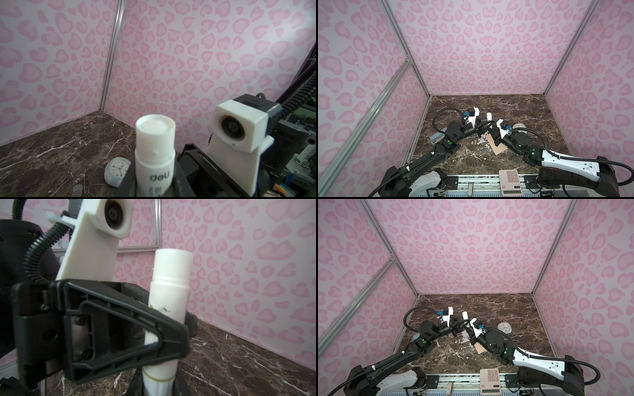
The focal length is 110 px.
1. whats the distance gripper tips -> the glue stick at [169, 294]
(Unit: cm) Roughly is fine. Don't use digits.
six centimetres
